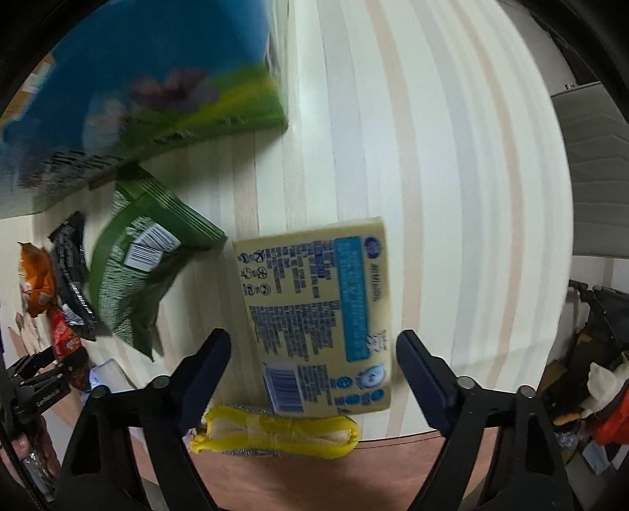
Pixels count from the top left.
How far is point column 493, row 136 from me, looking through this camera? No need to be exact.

96 millimeters

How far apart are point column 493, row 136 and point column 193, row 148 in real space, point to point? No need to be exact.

171 millimeters

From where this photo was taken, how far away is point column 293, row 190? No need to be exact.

111 millimeters

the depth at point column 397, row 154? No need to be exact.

104 millimeters

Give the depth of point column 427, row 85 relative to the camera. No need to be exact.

94 millimeters

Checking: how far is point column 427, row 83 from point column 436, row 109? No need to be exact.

17 millimeters

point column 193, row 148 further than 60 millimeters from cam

yes

